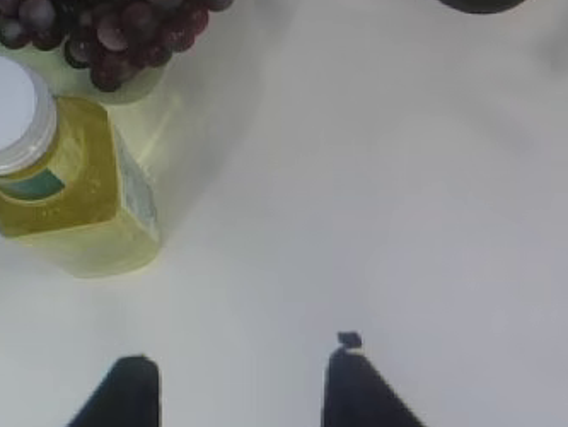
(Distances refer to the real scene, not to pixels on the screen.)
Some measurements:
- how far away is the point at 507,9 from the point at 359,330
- 8.3 in
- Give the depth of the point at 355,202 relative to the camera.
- 19.0 in
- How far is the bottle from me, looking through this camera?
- 13.3 in
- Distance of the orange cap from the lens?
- not found
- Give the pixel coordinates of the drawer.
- not in view
